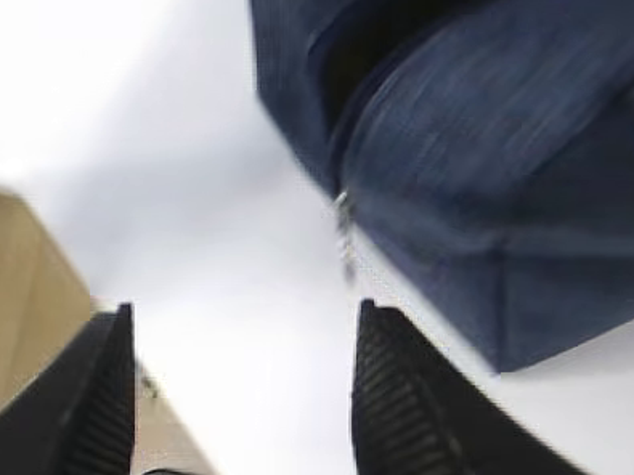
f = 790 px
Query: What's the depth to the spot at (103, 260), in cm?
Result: 45.7 cm.
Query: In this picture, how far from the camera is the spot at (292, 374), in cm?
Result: 40.5 cm.
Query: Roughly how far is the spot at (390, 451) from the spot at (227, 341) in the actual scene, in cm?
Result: 32.7 cm.
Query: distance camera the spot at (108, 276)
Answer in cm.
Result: 45.2 cm.
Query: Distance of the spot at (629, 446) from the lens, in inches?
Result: 14.1 in.
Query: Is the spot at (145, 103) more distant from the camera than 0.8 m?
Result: No.
